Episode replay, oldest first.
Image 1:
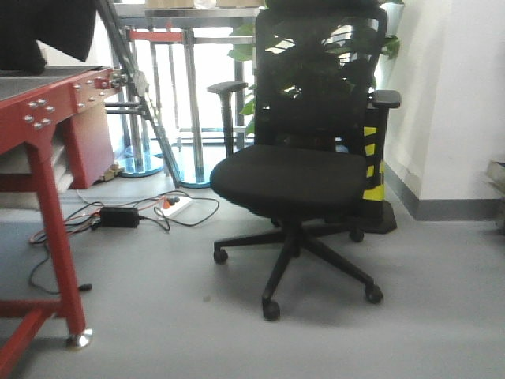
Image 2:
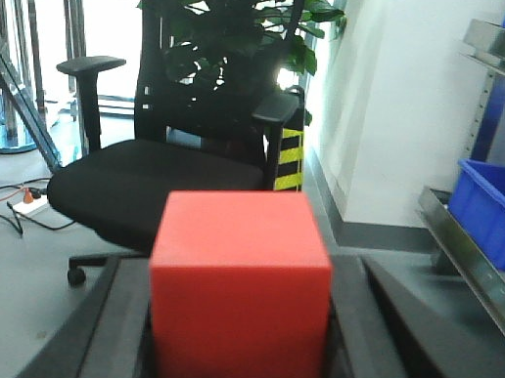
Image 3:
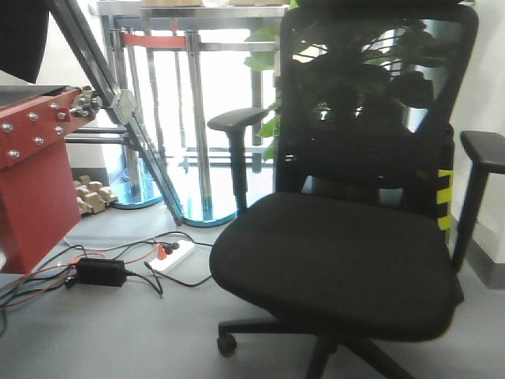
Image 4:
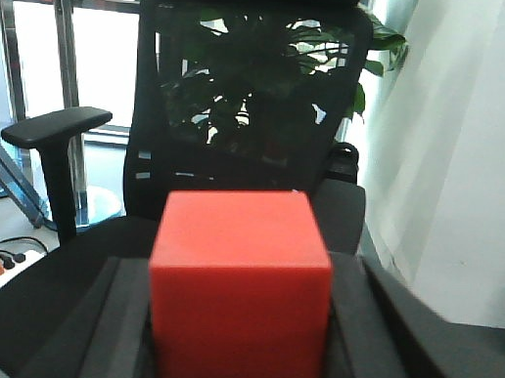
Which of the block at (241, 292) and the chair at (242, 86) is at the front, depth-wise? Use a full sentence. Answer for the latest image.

Comparing the block at (241, 292) with the chair at (242, 86), the nearer to the camera is the block.

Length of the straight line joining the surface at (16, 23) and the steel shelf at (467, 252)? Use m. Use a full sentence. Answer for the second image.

Measured point to point, the surface at (16, 23) and the steel shelf at (467, 252) are 2.05 m apart.

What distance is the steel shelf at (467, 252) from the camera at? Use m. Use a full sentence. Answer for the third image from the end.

The photo places the steel shelf at (467, 252) at a depth of 1.37 m.

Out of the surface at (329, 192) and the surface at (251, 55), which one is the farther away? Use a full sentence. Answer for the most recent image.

Measured from the camera, the farther of the surface at (329, 192) and the surface at (251, 55) is the surface at (251, 55).

